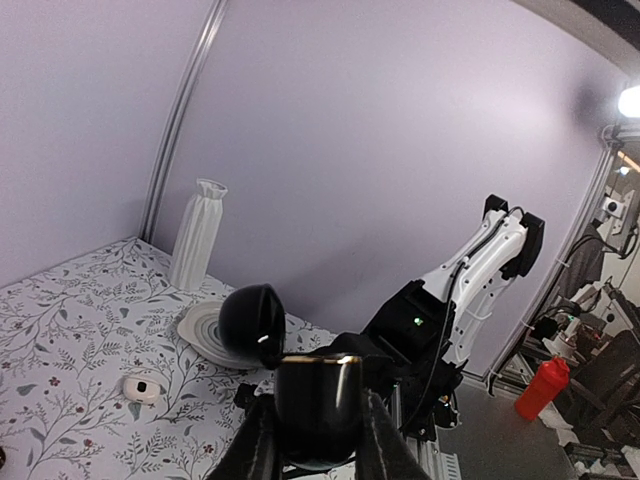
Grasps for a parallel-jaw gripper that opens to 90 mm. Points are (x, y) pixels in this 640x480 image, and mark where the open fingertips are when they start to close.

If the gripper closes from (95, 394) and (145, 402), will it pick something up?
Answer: No

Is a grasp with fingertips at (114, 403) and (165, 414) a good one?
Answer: No

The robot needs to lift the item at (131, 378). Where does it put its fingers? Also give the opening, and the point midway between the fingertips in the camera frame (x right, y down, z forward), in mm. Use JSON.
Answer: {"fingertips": [[116, 388], [165, 396]], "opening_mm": 73, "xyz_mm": [-251, 225, 407]}

